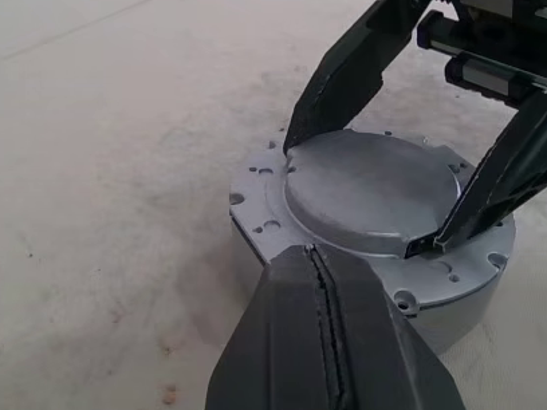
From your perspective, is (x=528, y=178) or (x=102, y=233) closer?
(x=528, y=178)

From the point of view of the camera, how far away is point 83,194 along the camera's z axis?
0.23m

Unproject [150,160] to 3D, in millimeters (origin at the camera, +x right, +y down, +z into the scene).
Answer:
(-57, -21, 245)

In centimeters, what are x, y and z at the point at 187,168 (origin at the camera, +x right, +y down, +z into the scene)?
(-3.9, -1.6, 23.8)

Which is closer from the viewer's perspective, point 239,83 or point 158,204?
point 158,204

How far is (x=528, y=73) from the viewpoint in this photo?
0.17 m

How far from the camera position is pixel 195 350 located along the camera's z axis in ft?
0.54

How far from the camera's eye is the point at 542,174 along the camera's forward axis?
153mm

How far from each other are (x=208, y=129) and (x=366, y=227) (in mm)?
135

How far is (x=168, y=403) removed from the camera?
14.9 cm

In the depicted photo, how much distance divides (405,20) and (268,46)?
6.63 inches

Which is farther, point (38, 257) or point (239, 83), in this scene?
point (239, 83)

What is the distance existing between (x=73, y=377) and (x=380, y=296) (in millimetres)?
117

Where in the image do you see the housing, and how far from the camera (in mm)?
(444,304), 143 mm

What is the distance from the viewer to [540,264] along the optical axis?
19.7 centimetres

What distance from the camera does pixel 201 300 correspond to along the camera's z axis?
0.18 metres

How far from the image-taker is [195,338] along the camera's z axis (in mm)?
167

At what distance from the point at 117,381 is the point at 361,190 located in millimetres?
93
